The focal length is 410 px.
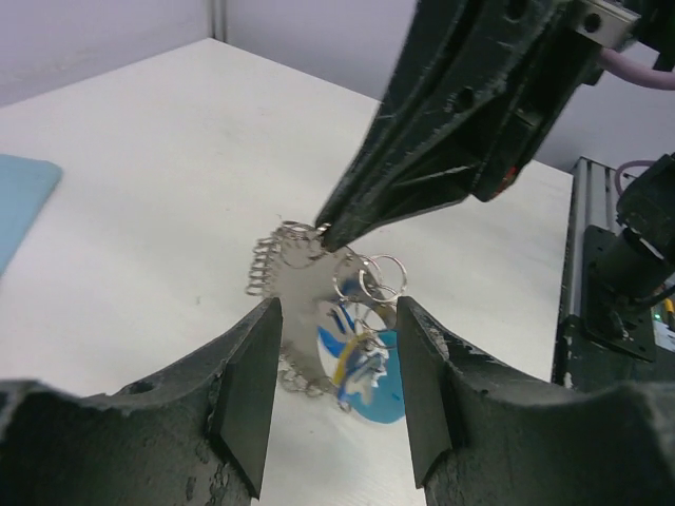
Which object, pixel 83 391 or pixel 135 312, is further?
pixel 135 312

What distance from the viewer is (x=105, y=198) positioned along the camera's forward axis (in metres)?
0.428

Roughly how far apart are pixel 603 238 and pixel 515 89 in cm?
44.5

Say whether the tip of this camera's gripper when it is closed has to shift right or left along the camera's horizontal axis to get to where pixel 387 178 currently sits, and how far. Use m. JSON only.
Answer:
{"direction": "right", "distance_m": 0.020}

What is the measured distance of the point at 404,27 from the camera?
2.258 feet

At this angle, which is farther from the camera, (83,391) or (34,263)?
(34,263)

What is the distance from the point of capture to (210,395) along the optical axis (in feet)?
0.232

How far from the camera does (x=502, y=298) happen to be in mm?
426

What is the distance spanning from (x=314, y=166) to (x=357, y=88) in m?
0.325

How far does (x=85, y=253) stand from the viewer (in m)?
0.373

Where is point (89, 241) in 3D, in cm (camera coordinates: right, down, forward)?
(-24.0, -1.0, 38.3)

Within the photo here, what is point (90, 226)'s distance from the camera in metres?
0.398

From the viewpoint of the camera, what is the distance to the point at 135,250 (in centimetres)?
38.6

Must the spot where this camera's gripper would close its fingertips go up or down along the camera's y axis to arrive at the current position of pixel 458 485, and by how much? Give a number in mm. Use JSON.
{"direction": "down", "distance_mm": 22}

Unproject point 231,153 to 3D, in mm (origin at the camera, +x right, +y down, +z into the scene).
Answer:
(-144, -126, 526)

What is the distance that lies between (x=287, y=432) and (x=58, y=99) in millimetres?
541

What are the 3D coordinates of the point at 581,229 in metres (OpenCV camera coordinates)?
(0.311, -0.030, 0.535)

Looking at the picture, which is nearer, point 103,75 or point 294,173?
point 294,173

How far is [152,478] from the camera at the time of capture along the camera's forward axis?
5.5 cm

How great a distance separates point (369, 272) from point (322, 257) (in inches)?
0.91

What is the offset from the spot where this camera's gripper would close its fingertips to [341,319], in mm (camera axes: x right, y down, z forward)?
(1, 13, 47)

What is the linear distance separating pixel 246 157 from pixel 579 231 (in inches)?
17.35

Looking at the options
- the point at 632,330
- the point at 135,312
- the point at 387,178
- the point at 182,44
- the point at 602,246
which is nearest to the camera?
the point at 387,178

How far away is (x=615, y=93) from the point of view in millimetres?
619

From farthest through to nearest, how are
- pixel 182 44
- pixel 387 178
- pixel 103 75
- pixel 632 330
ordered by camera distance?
pixel 182 44 → pixel 103 75 → pixel 632 330 → pixel 387 178

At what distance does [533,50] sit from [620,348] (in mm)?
360

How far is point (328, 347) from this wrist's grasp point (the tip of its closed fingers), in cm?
6.4
